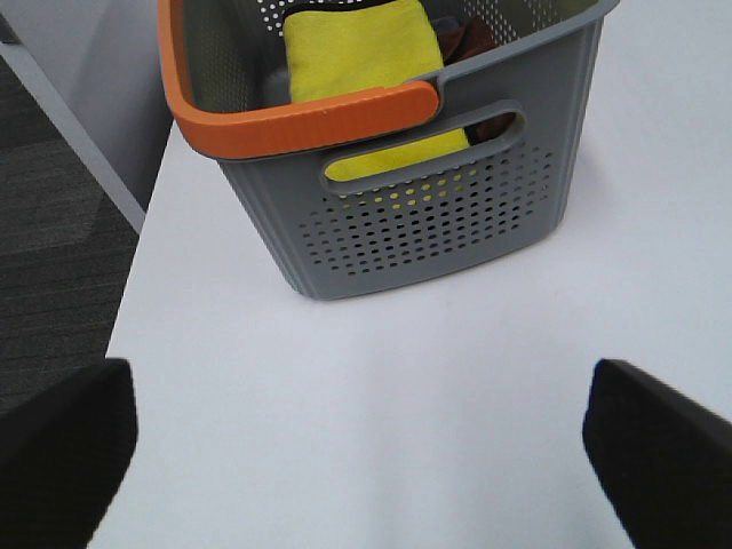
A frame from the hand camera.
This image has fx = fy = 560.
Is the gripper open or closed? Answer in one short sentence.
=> The gripper is open.
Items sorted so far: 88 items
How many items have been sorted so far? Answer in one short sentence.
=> So far, 88 items have been sorted.
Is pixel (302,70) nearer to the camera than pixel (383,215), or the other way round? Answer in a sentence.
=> When pixel (383,215) and pixel (302,70) are compared by distance to the camera, the closer is pixel (383,215).
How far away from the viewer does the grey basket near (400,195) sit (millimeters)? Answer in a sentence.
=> Relative to the camera, the grey basket near (400,195) sits at a depth of 351 millimetres.
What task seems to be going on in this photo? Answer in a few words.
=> Handling cloths in a basket
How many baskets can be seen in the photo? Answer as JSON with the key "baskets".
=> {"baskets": 1}
